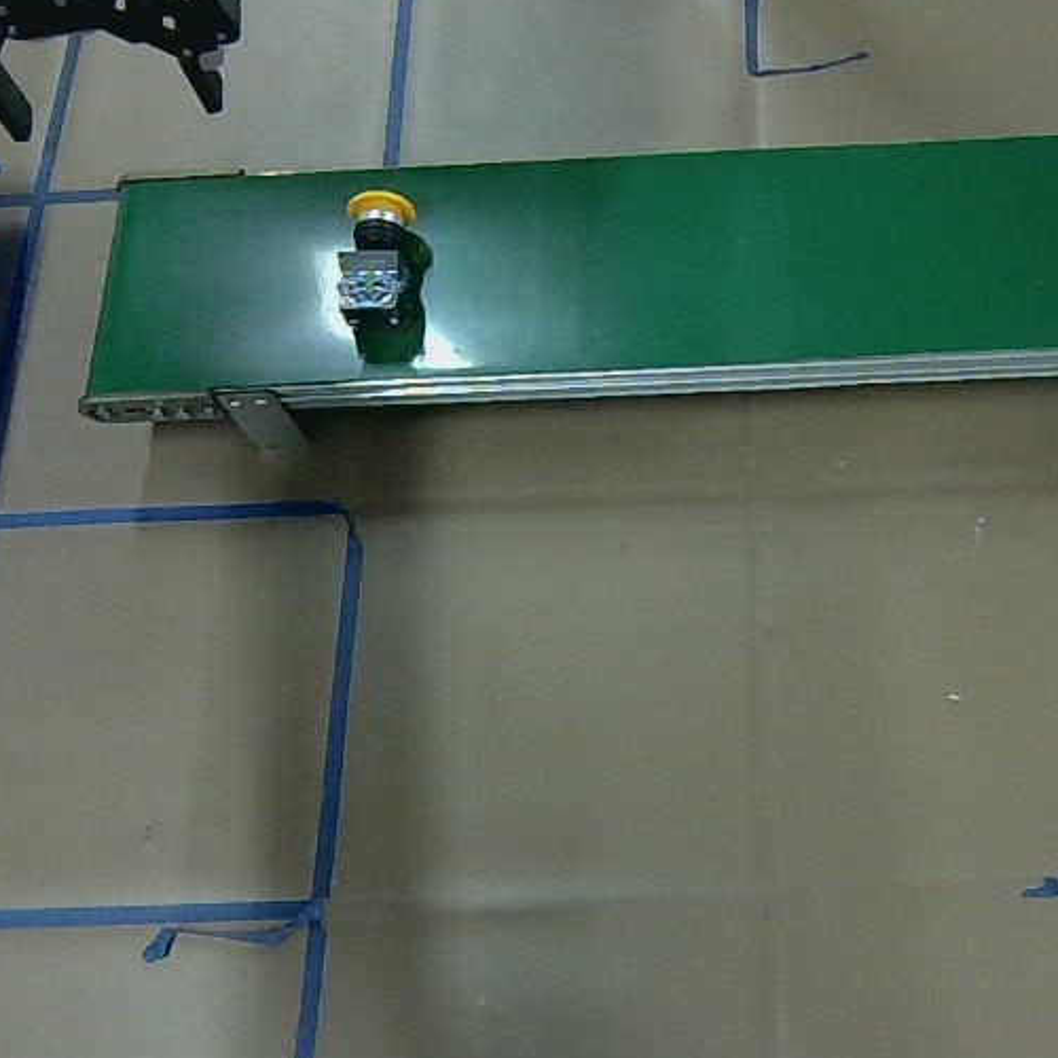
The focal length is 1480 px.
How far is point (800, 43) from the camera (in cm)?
102.8
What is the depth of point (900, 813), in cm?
80.2
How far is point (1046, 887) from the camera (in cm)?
78.0
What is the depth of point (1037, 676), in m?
0.831
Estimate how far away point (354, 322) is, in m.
0.865
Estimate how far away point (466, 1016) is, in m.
0.772
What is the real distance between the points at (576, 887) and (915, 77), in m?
0.578
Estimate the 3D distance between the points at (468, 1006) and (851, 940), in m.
0.203
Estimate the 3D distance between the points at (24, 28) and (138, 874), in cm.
43.9
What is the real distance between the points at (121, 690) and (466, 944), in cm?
26.0
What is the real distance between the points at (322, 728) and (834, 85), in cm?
53.8
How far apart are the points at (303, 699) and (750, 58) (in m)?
0.526
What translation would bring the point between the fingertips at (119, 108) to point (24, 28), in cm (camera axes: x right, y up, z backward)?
-1.4, 1.7, 6.6
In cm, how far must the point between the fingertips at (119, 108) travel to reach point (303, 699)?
33.4
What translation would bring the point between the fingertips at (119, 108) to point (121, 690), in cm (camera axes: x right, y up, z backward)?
-6.3, -29.6, -15.7
